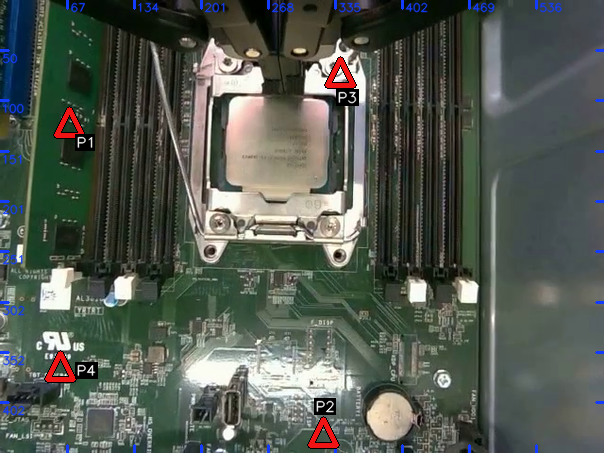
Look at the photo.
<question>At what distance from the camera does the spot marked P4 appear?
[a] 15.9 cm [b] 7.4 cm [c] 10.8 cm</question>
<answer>a</answer>
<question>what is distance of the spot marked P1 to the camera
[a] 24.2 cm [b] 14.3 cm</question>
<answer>b</answer>
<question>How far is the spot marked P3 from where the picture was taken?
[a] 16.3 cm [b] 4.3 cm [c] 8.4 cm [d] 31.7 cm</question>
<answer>a</answer>
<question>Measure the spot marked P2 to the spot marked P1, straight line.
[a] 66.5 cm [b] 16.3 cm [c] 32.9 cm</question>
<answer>b</answer>
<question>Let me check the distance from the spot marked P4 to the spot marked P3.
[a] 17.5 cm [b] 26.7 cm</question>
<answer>a</answer>
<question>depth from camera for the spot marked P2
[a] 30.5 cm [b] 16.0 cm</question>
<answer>b</answer>
